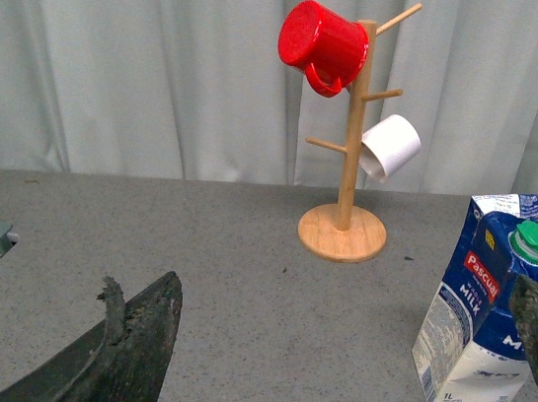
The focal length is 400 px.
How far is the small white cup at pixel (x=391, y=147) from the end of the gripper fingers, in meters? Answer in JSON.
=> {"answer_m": 0.419}
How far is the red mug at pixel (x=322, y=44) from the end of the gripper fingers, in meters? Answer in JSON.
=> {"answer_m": 0.329}
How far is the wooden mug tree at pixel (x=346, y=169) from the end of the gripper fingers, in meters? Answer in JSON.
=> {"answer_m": 0.422}
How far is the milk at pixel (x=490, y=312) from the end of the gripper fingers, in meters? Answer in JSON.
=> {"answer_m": 0.222}
